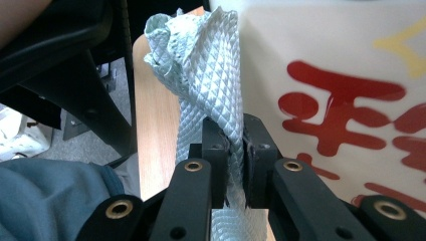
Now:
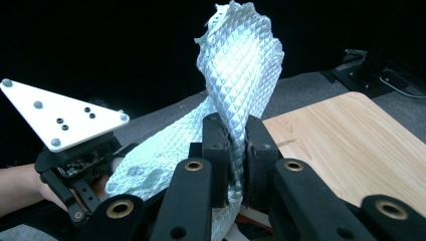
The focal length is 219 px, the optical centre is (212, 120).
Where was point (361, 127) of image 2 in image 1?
out of view
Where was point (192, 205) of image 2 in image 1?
on the gripper
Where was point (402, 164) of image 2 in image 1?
out of view
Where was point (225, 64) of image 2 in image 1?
moved
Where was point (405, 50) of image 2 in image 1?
out of view
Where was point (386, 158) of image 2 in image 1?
out of view
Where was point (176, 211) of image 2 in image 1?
on the gripper
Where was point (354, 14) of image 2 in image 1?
out of view
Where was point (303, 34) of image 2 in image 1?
out of view
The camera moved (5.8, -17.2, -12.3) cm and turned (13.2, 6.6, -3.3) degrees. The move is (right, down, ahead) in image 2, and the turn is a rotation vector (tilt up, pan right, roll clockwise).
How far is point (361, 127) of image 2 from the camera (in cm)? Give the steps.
In image 1: out of view, so can't triangulate
Depth by eye ≈ 44.1 cm
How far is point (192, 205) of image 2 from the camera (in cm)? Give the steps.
In image 1: it moves with the camera, so can't triangulate
Depth by eye ≈ 5.5 cm
